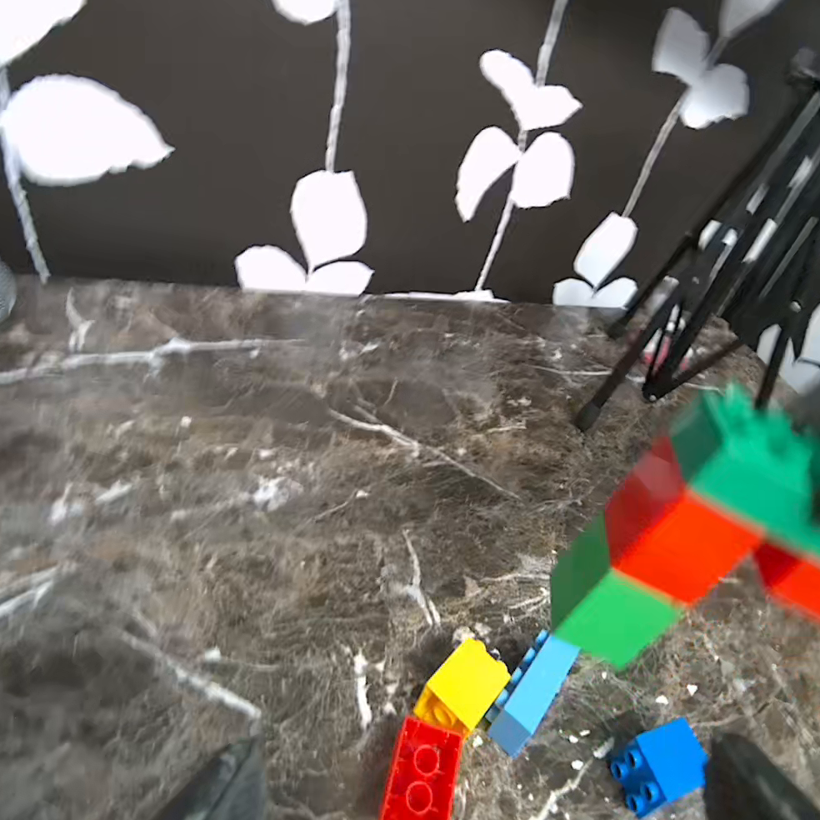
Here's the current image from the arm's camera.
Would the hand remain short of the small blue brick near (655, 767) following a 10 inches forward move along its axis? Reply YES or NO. NO
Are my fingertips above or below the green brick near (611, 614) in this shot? below
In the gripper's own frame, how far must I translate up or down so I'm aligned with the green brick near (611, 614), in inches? down: 2.0 inches
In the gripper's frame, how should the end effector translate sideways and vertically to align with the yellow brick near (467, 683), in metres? left: 0.006 metres, down: 0.156 metres
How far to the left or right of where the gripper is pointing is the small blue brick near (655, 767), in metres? right: 0.095 metres
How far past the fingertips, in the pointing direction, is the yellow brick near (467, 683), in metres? roughly 0.151 metres
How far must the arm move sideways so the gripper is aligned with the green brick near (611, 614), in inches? right: 1.8 inches
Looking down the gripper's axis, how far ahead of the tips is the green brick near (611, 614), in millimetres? roughly 86 millimetres
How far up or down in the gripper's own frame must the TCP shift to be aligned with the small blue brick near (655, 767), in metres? down: 0.193 metres
